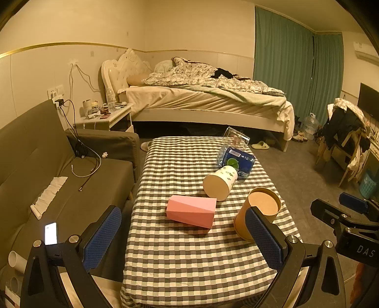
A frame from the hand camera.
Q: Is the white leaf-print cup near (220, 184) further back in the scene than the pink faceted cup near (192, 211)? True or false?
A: true
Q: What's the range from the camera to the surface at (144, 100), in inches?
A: 56.2in
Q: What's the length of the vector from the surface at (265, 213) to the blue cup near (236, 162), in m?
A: 0.204m
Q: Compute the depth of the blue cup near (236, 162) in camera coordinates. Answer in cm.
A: 42.2cm
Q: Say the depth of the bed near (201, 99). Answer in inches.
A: 55.5in
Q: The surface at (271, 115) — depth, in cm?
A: 142.0cm
